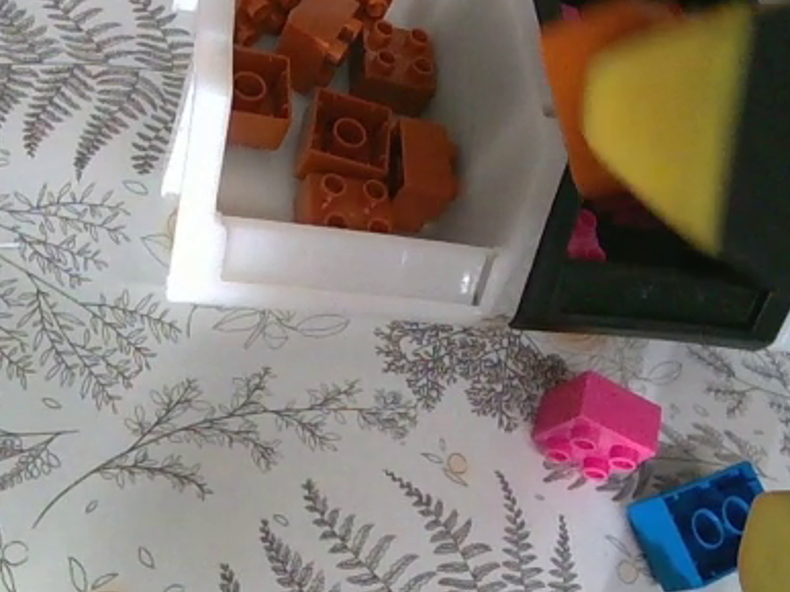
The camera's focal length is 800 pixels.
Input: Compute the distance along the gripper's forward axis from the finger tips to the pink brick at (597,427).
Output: Roughly 14.9 centimetres
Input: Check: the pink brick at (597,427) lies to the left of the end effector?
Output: No
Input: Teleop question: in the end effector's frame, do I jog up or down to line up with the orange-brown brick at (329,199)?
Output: Down
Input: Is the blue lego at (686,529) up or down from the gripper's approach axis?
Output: Down
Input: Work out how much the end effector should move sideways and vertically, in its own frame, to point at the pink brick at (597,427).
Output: 8.9 centimetres to the right; 10.1 centimetres down
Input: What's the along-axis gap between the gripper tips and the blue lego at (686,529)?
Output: Roughly 13.6 centimetres
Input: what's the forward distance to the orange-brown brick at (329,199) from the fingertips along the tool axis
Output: Roughly 19.6 centimetres
